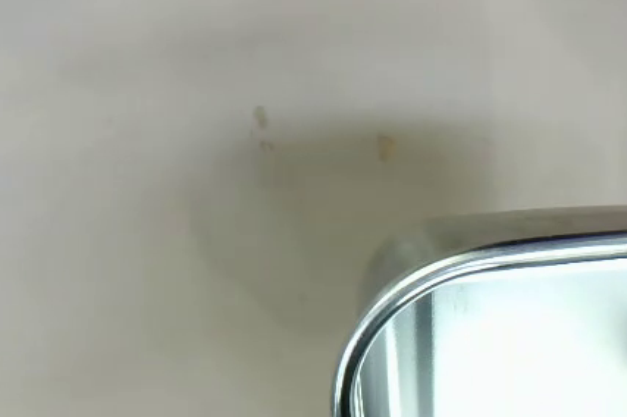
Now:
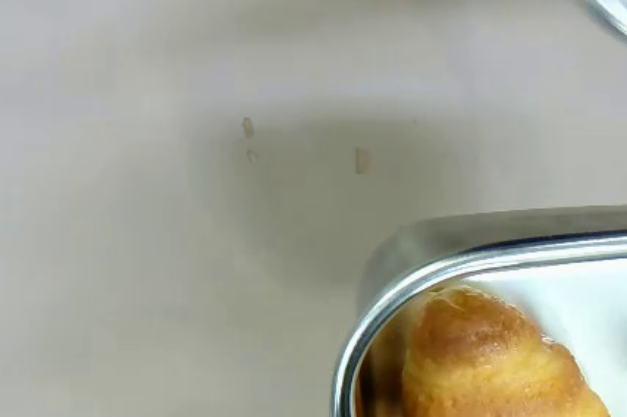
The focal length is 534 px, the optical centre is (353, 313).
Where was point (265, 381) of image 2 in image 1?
[289, 387]
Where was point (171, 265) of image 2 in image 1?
[183, 268]
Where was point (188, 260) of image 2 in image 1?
[201, 262]
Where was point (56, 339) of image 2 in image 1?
[65, 353]
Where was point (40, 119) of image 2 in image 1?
[36, 120]
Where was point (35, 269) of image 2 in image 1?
[39, 279]
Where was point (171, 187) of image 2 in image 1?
[179, 184]
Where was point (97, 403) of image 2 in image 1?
out of view
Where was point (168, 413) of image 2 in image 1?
out of view
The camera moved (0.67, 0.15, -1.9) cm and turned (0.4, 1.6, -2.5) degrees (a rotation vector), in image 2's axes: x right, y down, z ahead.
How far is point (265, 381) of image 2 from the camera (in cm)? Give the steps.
In image 1: (289, 387)
Lens distortion: small
Corrected for the turn = (289, 387) rotated by (-0.4, -1.6, 2.5) degrees = (270, 388)
Shift in y = 388 - 381 = 7 px, too small to triangulate
Depth by eye ≈ 30.2 cm
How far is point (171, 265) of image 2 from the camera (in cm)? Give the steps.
In image 1: (183, 268)
Lens distortion: too large to triangulate
Depth by eye ≈ 27.0 cm
